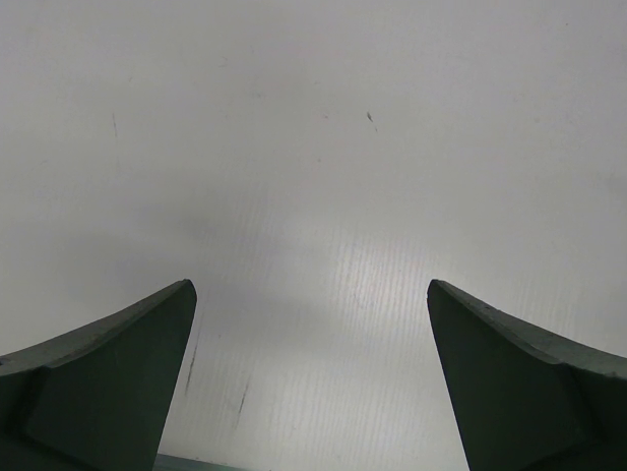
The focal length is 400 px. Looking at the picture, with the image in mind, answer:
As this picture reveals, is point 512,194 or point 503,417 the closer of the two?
point 503,417

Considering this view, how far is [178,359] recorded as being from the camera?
0.13 metres

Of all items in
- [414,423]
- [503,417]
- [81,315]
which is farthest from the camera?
[414,423]

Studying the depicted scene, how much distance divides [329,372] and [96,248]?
0.622ft

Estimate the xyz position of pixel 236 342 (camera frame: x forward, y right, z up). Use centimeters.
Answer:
(28.2, -5.7, -7.7)

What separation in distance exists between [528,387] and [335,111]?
254 millimetres

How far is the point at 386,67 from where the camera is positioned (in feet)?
1.00

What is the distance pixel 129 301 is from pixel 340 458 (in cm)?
19.2

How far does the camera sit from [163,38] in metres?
0.29

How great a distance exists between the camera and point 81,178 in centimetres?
27.6

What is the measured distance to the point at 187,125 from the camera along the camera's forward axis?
28.6 centimetres

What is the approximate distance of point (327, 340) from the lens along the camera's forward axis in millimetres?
289

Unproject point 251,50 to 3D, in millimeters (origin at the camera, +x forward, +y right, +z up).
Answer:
(294, -47, 137)

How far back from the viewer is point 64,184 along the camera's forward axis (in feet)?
0.90

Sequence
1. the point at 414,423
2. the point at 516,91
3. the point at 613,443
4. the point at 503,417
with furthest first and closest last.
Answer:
the point at 516,91 → the point at 414,423 → the point at 503,417 → the point at 613,443

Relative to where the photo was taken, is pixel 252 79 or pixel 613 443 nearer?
pixel 613 443

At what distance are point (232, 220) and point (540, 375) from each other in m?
0.24

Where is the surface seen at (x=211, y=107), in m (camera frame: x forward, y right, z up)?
(0.289, -0.076, 0.093)

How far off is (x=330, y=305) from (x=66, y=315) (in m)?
0.19

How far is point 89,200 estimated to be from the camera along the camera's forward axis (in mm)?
276

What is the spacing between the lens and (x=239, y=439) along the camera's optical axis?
280 mm

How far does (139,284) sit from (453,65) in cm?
28.9
